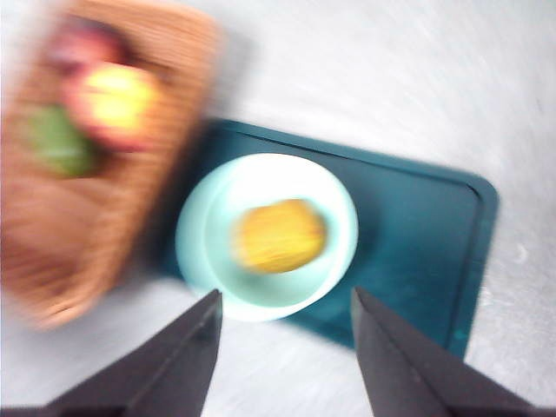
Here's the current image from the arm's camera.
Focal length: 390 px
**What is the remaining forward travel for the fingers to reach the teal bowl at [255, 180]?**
Approx. 7.8 inches.

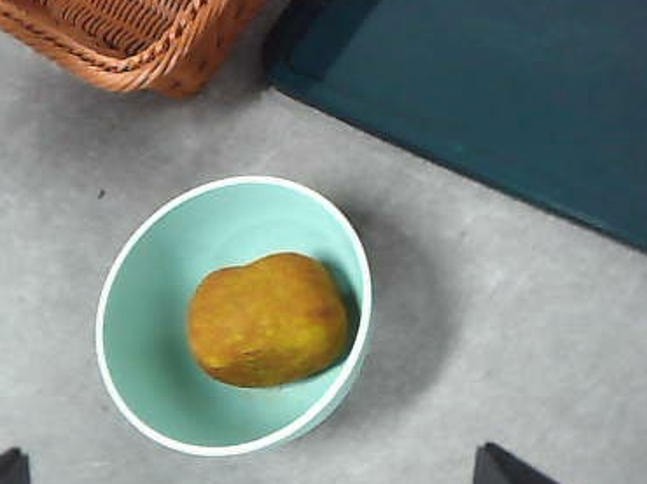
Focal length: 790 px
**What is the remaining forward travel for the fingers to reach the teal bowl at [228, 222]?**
Approx. 9.3 inches.

